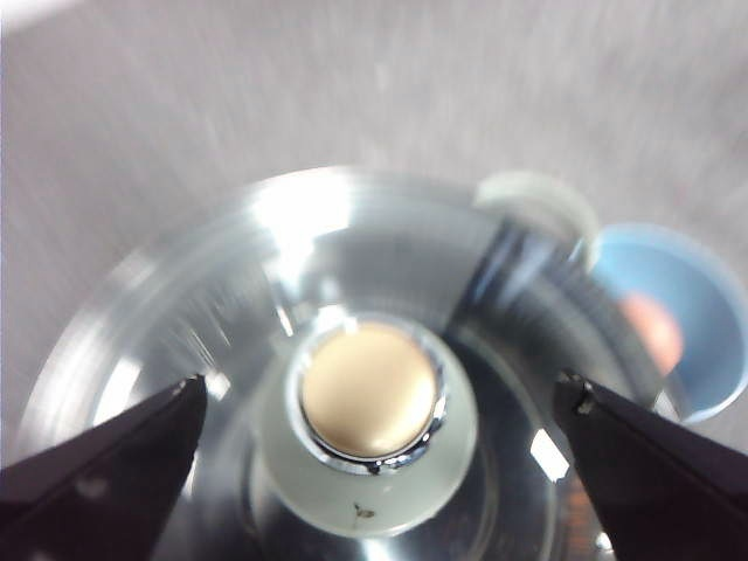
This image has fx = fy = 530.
What distance lies between the knob located at (x=371, y=392) and the tips of the gripper (metres)?
Answer:
0.017 meters
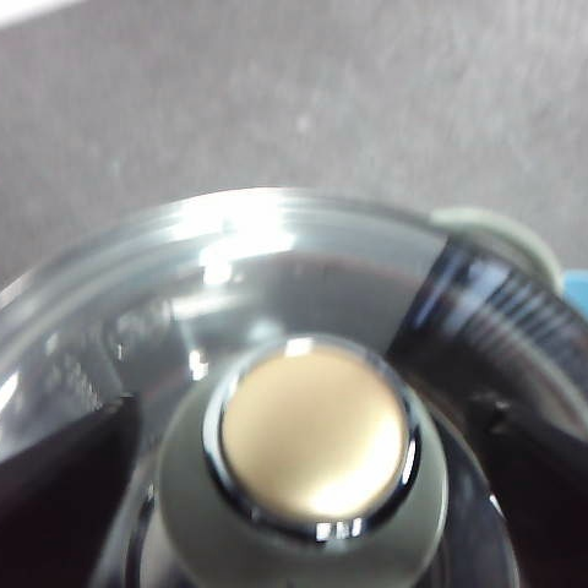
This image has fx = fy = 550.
What distance lies between the knob located at (x=315, y=442) and the tips of the gripper?
[A] 0.027 meters
[B] 0.017 meters
Answer:
[B] 0.017 meters
